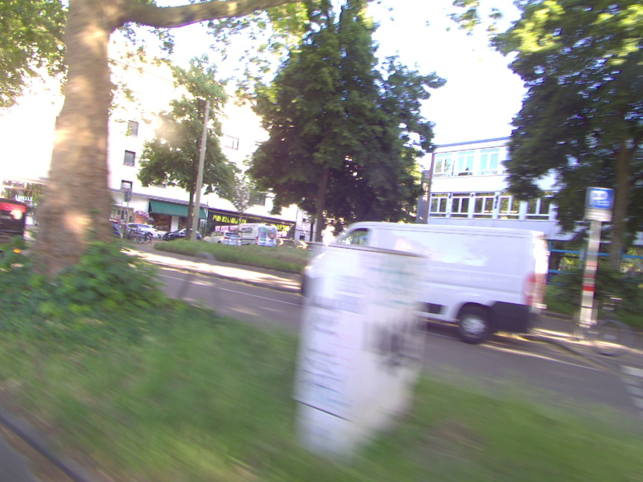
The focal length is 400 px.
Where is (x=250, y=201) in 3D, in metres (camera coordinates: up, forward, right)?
(2.41, 25.56, -4.47)

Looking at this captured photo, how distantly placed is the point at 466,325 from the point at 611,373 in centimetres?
234

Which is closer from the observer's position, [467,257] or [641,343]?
[467,257]

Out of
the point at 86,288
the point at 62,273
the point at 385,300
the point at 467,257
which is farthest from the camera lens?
the point at 467,257

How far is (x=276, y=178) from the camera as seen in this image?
59.9 feet

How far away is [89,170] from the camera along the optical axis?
17.7 feet

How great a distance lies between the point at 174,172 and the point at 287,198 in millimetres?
12623

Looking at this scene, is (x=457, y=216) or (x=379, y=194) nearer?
(x=379, y=194)

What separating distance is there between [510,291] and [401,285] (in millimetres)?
4912

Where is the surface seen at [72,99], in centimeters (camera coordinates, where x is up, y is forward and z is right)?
(180, 545, -329)

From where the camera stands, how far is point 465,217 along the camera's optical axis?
43.1m

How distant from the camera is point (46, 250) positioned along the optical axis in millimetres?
5222

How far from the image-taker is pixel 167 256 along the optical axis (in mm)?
19492

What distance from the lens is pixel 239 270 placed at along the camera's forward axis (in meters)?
16.6

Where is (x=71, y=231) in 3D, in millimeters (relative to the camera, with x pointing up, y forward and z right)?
(113, 5263, -3214)

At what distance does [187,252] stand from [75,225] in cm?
1620

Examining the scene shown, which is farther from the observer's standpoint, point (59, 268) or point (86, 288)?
point (59, 268)

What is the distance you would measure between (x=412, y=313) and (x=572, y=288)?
11.9 meters

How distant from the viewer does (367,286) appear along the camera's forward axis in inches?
99.8

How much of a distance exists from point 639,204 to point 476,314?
36.6 feet

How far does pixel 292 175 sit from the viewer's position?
662 inches

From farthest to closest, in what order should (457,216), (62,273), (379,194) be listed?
(457,216), (379,194), (62,273)

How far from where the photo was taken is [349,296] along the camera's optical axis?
8.31 feet
